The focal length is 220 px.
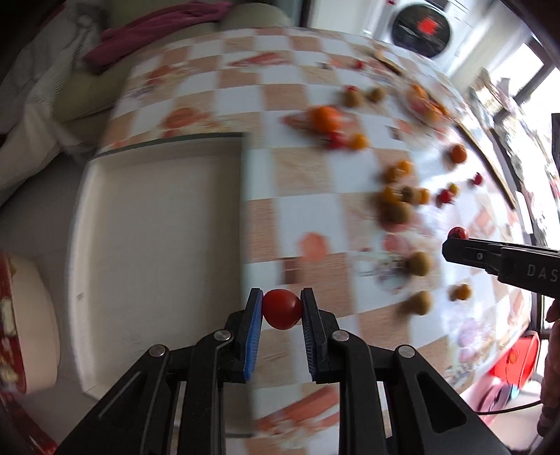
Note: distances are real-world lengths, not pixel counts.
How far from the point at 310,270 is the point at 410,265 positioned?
0.114m

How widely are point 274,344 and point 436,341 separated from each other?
0.652 feet

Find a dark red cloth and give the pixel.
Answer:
(157, 27)

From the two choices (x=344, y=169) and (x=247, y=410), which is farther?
(x=344, y=169)

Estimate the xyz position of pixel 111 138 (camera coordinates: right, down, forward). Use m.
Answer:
(-0.257, -0.150, 0.224)

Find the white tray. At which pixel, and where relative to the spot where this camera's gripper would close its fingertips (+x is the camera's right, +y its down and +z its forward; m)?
[157, 217], offset (-0.130, -0.057, 0.069)

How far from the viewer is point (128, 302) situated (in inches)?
6.89

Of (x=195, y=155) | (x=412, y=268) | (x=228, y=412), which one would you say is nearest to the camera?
(x=228, y=412)

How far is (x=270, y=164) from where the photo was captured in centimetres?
22.7

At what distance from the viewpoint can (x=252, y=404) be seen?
0.542ft

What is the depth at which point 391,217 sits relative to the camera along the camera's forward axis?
0.732 feet

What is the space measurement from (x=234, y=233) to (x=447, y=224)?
0.269 meters

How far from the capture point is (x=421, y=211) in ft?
0.754

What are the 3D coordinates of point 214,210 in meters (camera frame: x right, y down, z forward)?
(-0.068, -0.027, 0.206)

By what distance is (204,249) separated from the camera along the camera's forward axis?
0.196 m

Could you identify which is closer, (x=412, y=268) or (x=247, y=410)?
(x=247, y=410)

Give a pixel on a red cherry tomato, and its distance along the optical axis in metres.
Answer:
[281,308], 0.113 metres

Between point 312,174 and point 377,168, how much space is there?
0.282 ft

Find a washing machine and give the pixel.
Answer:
(420, 27)

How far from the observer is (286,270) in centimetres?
20.2

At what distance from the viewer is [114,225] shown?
193 millimetres
